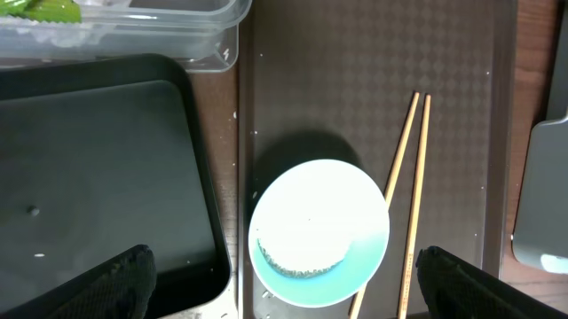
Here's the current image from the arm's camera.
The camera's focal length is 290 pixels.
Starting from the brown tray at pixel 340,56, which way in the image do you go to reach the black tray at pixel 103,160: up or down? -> down
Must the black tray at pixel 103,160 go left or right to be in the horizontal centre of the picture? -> right
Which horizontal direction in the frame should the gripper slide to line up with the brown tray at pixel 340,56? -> right
